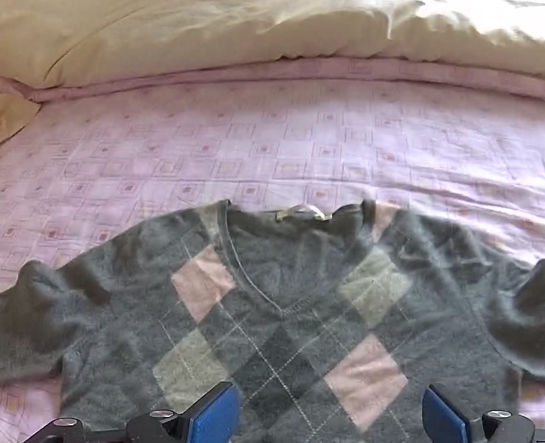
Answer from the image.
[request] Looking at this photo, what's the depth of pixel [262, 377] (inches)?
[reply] Close to 13.4 inches.
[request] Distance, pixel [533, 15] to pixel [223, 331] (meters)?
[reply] My estimate is 0.809 meters.
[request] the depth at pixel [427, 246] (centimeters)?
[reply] I'd estimate 41.4 centimeters.
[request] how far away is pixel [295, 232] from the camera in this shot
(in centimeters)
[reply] The depth is 45.1 centimeters.
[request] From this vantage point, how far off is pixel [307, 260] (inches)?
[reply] That's 16.7 inches.
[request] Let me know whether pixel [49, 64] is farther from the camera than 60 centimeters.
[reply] Yes.
